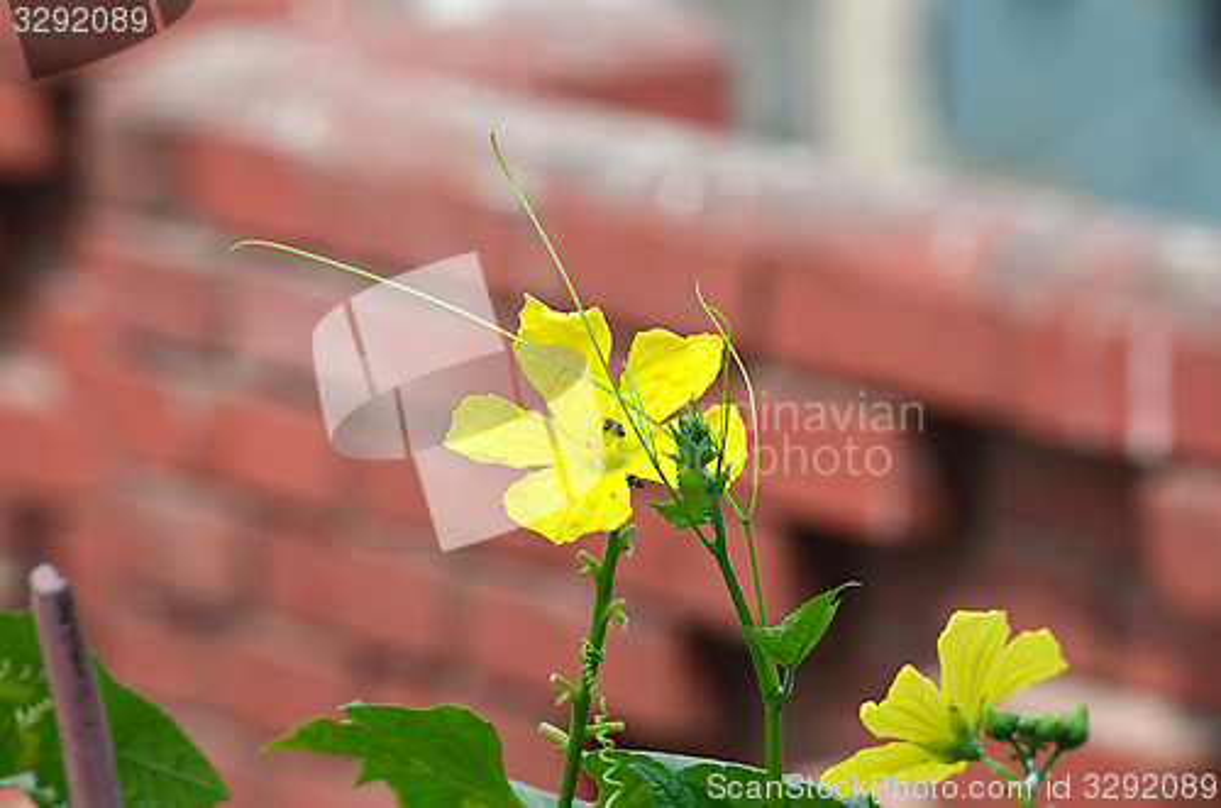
To grasp the yellow flower near x=587, y=421, the gripper must open about 7.5 centimeters.
In the real world, the longest dimension of the yellow flower petal near x=887, y=767 is about 4.2 centimeters.
Between the yellow flower petal near x=887, y=767 and the yellow flower near x=587, y=421, the distance is 14.0 centimeters.
